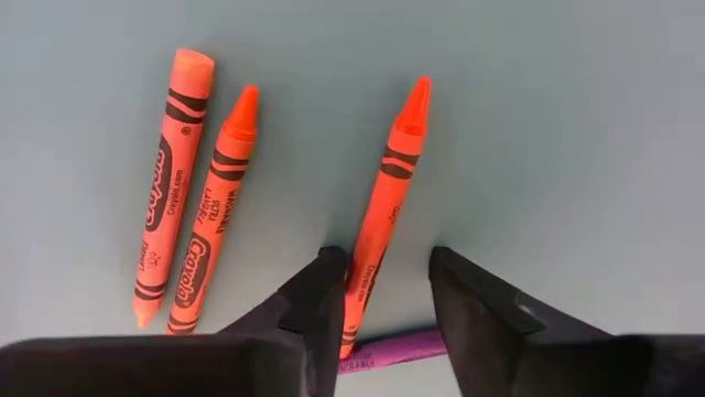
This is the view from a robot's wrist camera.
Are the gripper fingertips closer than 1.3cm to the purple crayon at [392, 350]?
No.
